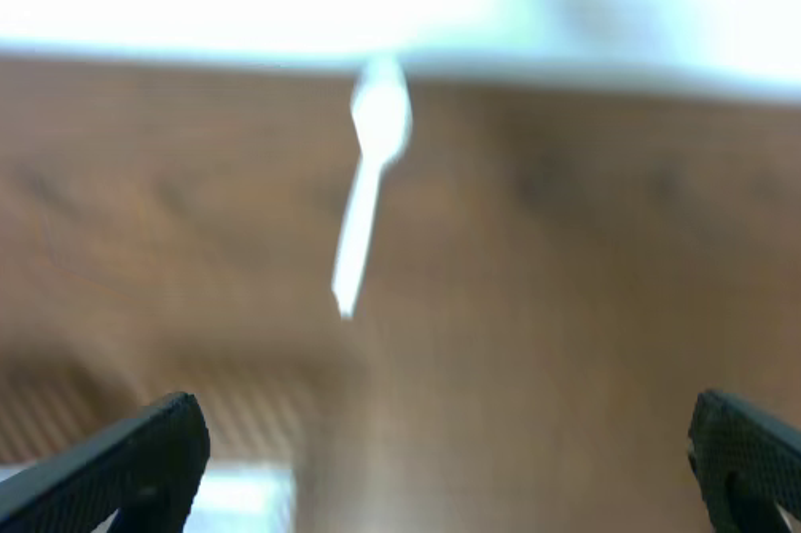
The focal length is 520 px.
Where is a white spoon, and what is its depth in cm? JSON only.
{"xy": [381, 105], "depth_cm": 37.6}
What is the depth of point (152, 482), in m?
0.082
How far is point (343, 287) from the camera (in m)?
0.343
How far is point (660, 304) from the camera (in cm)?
34.5
